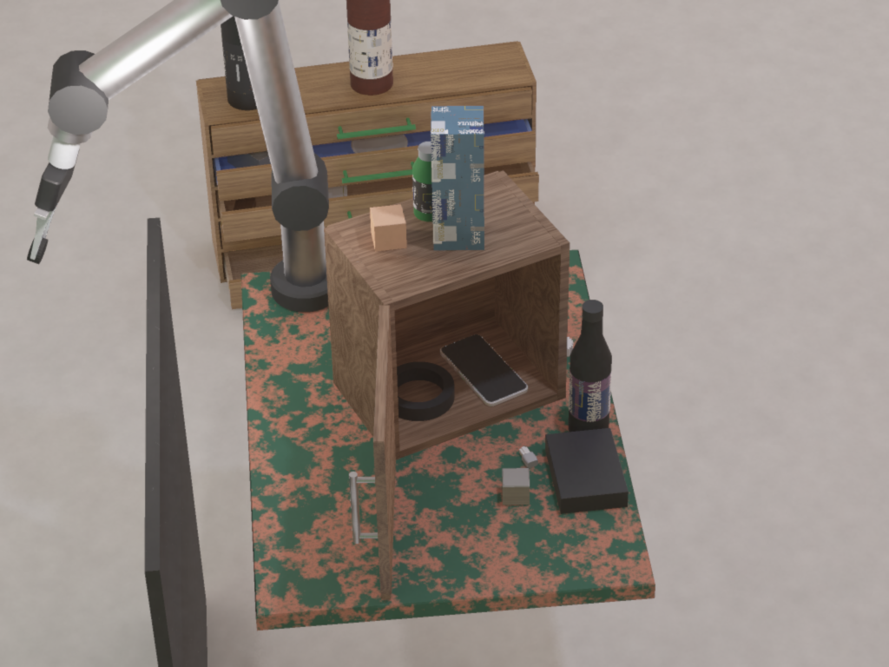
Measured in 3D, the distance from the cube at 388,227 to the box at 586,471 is 0.4 m.
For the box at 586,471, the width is 0.1 m.
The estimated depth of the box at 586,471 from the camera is 3.2 m.
